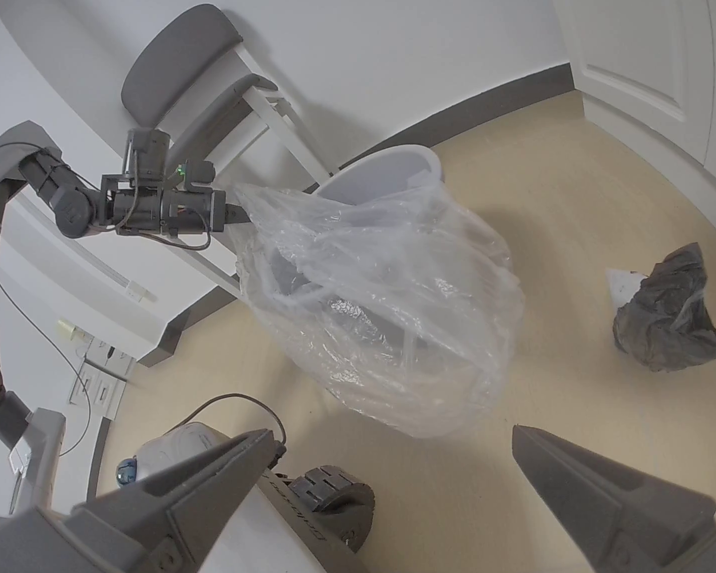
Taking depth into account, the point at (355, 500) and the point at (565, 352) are 32.0cm apart.
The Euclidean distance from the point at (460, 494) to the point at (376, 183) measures 41.5cm.
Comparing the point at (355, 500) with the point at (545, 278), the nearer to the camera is the point at (355, 500).
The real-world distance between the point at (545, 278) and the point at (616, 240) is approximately 13.8cm.
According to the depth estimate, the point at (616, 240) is 27.6cm from the camera.
